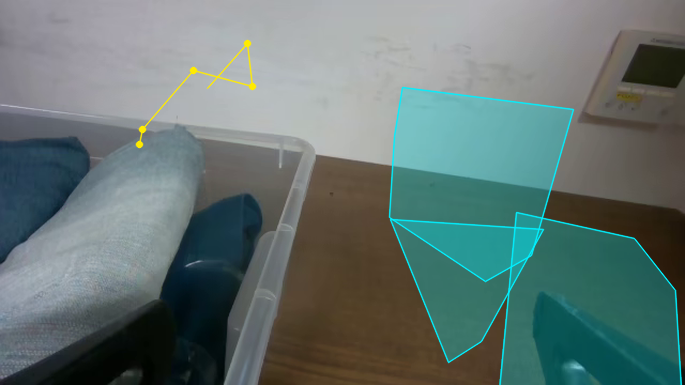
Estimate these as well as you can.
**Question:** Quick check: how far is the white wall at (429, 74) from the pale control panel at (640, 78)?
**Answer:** 30.3 centimetres

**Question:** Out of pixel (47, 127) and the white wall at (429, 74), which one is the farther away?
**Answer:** the white wall at (429, 74)

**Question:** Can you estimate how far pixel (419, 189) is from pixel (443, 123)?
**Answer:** 12.4 centimetres

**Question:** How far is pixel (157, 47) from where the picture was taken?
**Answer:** 58.0 centimetres

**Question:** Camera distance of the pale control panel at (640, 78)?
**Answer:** 50.6 centimetres

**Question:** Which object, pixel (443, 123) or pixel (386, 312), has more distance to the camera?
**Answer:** pixel (443, 123)

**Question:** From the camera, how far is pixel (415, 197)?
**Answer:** 54.2 centimetres

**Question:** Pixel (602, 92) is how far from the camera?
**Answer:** 52.6 centimetres

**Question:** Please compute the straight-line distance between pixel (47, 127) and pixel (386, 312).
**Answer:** 35.5 centimetres

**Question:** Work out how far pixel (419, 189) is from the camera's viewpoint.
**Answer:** 56.6 centimetres

